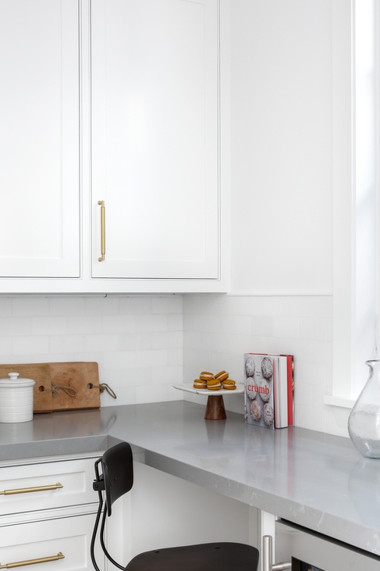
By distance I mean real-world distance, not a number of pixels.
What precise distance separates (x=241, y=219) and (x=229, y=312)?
0.39 m

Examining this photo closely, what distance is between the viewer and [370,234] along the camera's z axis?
6.88ft

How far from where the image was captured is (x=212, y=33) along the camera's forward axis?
2757 millimetres

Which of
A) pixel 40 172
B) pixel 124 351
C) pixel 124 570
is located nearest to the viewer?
pixel 124 570

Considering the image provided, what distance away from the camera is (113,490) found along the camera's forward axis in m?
1.76

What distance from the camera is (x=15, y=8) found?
7.83ft

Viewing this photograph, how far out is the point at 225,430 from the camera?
2.27m

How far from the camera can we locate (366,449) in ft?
5.82

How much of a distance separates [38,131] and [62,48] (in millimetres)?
325

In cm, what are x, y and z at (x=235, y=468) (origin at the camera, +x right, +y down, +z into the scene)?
(12, 48, 171)

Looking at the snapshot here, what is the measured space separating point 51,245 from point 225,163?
82 centimetres

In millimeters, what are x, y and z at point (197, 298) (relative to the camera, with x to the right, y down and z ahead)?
(35, 61, 2965)

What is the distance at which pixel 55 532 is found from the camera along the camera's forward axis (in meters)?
2.07

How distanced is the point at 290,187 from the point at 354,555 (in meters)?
1.46

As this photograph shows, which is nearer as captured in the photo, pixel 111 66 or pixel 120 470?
pixel 120 470

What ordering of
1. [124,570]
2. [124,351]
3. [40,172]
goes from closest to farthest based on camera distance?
[124,570]
[40,172]
[124,351]

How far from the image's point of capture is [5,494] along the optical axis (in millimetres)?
2005

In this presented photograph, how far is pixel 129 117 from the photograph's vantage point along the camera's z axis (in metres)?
2.58

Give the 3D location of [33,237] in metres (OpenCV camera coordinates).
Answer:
(-0.57, -0.17, 2.40)

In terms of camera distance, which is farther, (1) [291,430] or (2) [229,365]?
(2) [229,365]

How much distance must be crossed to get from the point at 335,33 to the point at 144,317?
1.44 m

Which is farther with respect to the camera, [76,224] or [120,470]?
[76,224]

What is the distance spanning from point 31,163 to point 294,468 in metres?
1.44
